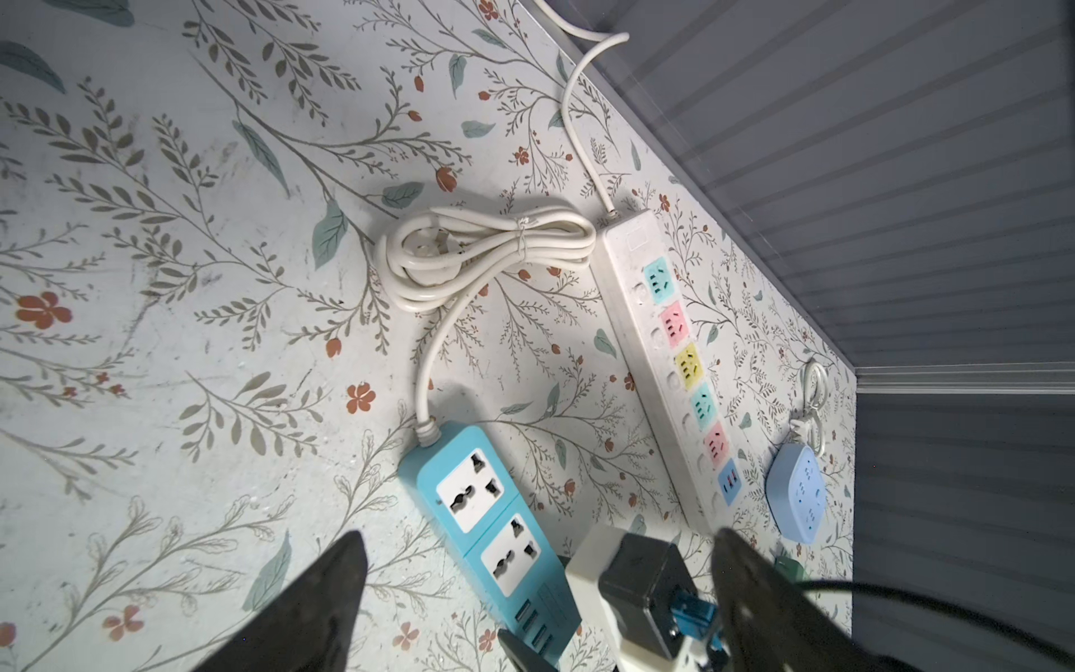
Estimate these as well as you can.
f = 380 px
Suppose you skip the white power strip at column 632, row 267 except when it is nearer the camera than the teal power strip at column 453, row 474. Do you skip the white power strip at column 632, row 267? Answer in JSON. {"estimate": "yes"}
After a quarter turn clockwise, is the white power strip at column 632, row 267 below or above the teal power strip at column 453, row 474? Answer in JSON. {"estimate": "below"}
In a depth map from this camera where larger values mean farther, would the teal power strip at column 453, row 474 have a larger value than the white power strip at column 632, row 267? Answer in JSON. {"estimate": "no"}
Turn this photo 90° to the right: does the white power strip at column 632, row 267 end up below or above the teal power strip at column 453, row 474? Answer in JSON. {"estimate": "below"}
